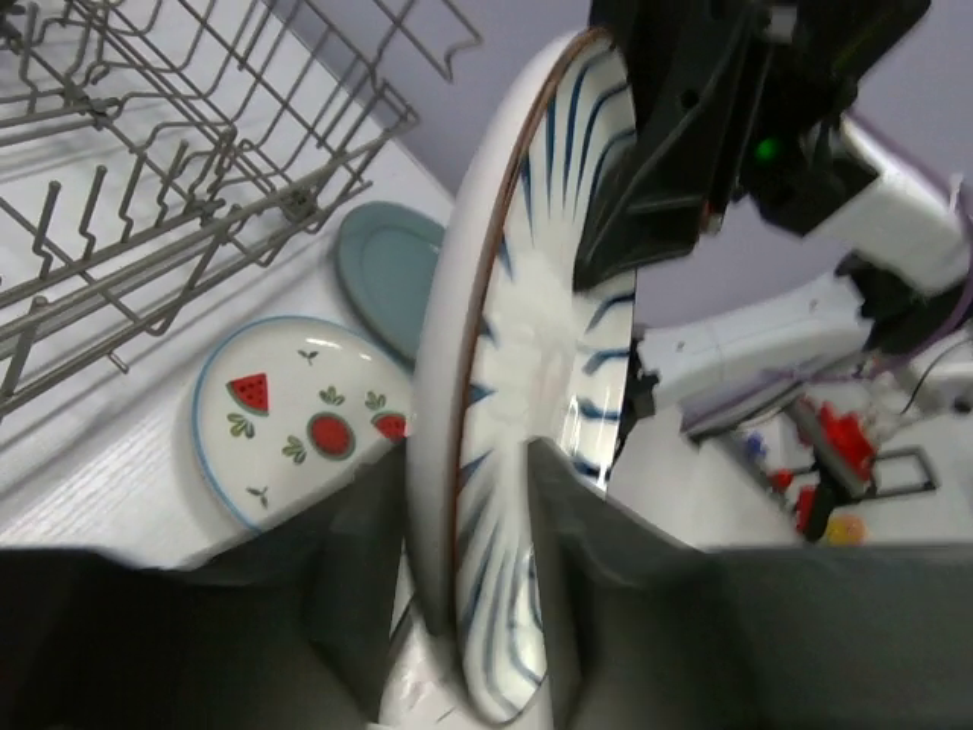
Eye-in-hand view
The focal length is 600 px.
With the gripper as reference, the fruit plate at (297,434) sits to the left.
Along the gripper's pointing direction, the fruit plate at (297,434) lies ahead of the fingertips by 15.9 cm.
